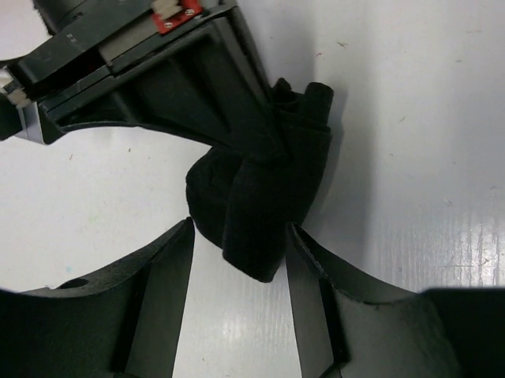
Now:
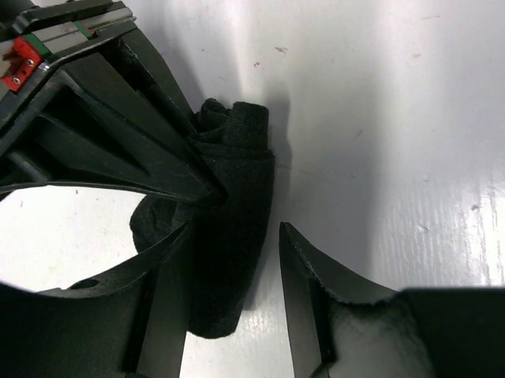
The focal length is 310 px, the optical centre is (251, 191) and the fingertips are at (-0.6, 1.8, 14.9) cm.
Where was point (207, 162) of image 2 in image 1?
[284, 128]
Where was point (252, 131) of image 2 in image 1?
[324, 107]
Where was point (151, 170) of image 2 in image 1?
[234, 128]
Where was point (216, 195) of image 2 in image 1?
[284, 157]
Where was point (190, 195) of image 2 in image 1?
[260, 155]
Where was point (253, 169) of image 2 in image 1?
[321, 139]
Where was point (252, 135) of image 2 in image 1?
[323, 111]
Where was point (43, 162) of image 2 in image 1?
[137, 106]
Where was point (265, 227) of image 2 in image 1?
[316, 191]
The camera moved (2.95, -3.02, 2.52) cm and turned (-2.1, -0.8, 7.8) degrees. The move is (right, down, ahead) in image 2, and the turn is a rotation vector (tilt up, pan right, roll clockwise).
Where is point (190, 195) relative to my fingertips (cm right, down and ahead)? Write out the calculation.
Same point in image 1: (260, 155)
Lens distortion: small
Corrected for the turn = (260, 155) rotated by (2.1, 0.8, -7.8) degrees = (259, 142)
Shift in x = 259 - 190 = 69 px
Pixels from centre = 259 - 251 = 8 px
Depth = (focal length * move right - pixels from centre * move ahead) / shift = (310 * 2.95 - 8 * 2.52) / 69 = (914.5 - 20.16) / 69 = 894.34 / 69 = 13.0 cm
Right of the camera = (x - centre x) * depth / focal length = (190 - 251) * 13.0 / 310 = -2.6 cm
Down from the camera = (y - centre y) * depth / focal length = (195 - 191) * 13.0 / 310 = 0.2 cm
Offset = (right, down, depth) - fingertips = (-2.6, 0.2, 13.0) - (-0.6, 1.8, 14.9) = (-2.0, -1.6, -1.9) cm
Would closing now pinch that exact spot? no
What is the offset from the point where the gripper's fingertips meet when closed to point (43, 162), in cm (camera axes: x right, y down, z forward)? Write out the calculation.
Same point in image 1: (137, 106)
Lens distortion: small
Corrected for the turn = (137, 106) rotated by (2.1, 0.8, -7.8) degrees = (130, 110)
Shift in x = 130 - 43 = 87 px
Pixels from centre = 130 - 251 = -121 px
Depth = (focal length * move right - pixels from centre * move ahead) / shift = (310 * 2.95 - (-121) * 2.52) / 87 = (914.5 - (-304.92)) / 87 = 1219.42 / 87 = 14.0 cm
Right of the camera = (x - centre x) * depth / focal length = (43 - 251) * 14.0 / 310 = -9.4 cm
Down from the camera = (y - centre y) * depth / focal length = (162 - 191) * 14.0 / 310 = -1.3 cm
Offset = (right, down, depth) - fingertips = (-9.4, -1.3, 14.0) - (-0.6, 1.8, 14.9) = (-8.8, -3.1, -0.9) cm
Would closing now pinch that exact spot? no
